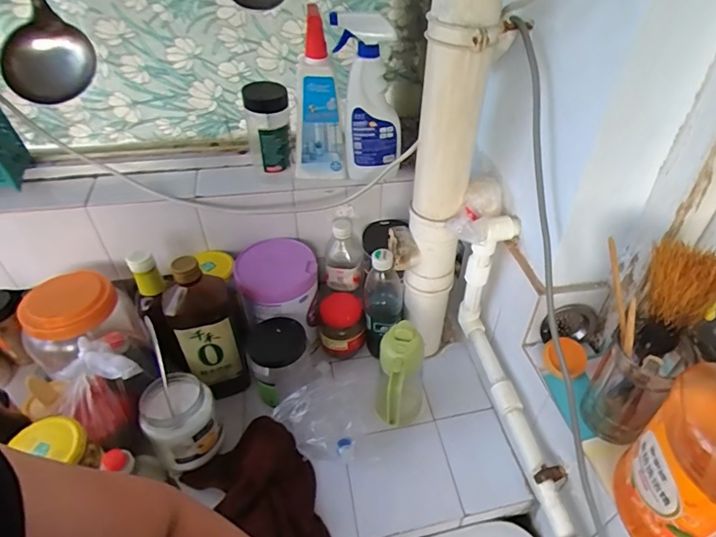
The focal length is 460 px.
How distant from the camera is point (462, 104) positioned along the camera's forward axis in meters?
0.529

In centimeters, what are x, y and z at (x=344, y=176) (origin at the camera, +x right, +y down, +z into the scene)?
(-2.0, -15.4, 76.7)

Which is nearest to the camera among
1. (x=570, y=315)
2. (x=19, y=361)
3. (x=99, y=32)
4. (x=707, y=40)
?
(x=707, y=40)

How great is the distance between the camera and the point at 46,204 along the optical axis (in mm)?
700

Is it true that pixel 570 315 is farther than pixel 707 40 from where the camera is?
Yes

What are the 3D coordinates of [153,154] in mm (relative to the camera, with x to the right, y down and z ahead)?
(-311, -175, 740)

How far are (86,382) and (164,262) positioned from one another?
0.761 ft

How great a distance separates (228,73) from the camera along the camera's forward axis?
0.678 metres

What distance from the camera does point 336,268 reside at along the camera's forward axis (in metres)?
0.796

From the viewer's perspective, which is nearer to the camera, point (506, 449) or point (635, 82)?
point (635, 82)

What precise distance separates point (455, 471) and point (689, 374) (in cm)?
39.4

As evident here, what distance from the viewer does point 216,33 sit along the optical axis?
645mm

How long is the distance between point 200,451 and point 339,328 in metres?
0.266

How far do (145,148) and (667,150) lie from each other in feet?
2.344

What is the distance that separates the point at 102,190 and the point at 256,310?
28.7cm

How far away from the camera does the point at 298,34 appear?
2.178 feet

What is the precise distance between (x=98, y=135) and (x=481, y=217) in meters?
0.578

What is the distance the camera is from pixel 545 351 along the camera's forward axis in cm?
58.6

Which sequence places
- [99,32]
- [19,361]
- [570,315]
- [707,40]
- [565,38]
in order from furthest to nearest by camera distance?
[19,361]
[99,32]
[570,315]
[565,38]
[707,40]

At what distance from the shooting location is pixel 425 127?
0.575 metres

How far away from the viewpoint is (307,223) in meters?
0.782

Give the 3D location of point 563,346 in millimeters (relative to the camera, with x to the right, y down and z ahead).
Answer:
(270, 102, 573)

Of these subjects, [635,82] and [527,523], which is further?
[527,523]
